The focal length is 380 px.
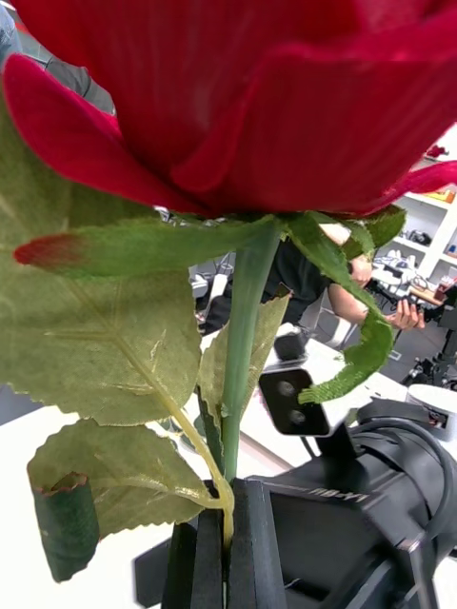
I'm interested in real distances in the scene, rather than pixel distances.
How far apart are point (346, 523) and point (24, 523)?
0.378 m

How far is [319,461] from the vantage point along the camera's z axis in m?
0.224

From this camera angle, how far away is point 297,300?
1425 mm

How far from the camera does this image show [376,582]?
0.470 feet

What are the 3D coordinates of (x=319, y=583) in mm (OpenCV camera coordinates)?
(43, 129, 170)

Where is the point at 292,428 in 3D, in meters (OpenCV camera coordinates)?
(0.037, 0.070, 0.211)

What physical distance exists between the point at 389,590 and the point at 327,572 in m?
0.029

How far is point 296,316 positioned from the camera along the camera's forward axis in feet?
4.709

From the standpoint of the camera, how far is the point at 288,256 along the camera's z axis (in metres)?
1.381

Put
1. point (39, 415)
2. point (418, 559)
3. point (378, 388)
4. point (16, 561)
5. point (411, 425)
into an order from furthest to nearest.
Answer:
1. point (378, 388)
2. point (39, 415)
3. point (16, 561)
4. point (411, 425)
5. point (418, 559)

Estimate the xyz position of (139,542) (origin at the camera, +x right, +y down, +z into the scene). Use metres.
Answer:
(-0.097, 0.266, 0.412)

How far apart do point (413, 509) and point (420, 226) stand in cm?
490.4

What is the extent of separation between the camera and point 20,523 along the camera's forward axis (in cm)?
39.2

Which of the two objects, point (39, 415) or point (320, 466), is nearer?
point (320, 466)

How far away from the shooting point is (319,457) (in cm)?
22.9

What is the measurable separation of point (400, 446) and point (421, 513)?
0.151 feet

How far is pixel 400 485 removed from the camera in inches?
7.71

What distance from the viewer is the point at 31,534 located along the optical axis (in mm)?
385

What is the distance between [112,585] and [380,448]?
31.2cm

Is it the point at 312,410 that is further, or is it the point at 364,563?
the point at 312,410

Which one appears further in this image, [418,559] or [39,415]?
[39,415]

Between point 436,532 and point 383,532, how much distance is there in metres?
0.067

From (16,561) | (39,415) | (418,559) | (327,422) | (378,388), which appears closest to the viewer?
(418,559)
